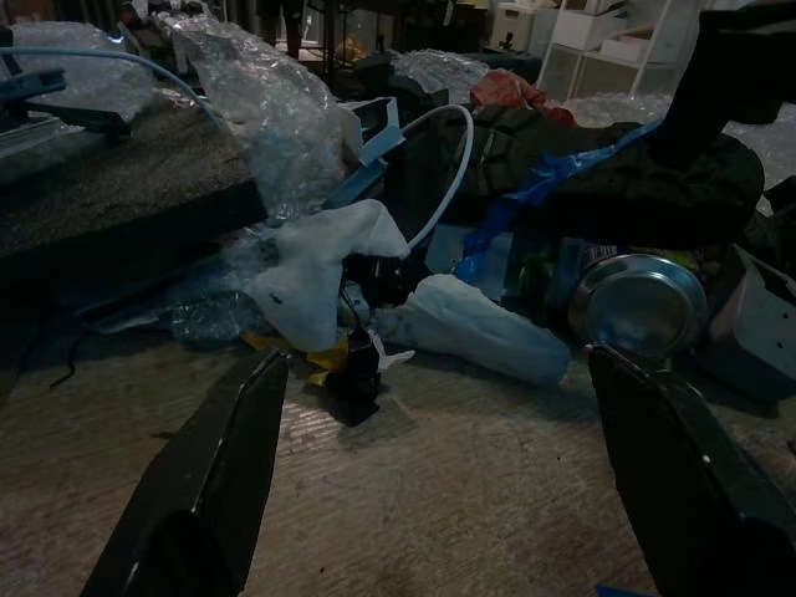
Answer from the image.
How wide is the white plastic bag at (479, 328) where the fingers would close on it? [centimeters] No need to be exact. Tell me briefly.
Measured across, the white plastic bag at (479, 328) comes to 3 centimeters.
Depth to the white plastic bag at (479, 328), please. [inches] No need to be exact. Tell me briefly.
From the viewpoint of this photo, the white plastic bag at (479, 328) is 9 inches away.
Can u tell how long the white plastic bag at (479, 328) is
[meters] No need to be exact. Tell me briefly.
Taking its longest dimension, the white plastic bag at (479, 328) measures about 0.08 meters.
